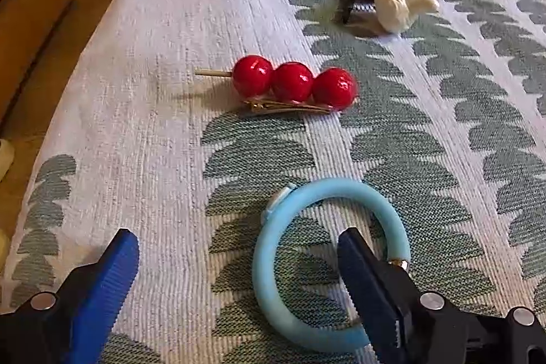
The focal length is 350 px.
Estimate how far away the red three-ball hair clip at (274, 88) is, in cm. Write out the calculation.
Real span ≈ 2.1 cm
Edge pixels: (271, 113), (278, 66)
Span in pixels = √((278 - 271)² + (113 - 66)²) = 48 px
Depth = focal length · real span / span in pixels = 350 · 2.1 / 48 = 15.3 cm
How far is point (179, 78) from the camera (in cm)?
18.2
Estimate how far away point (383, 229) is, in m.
0.12
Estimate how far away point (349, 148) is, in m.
0.14
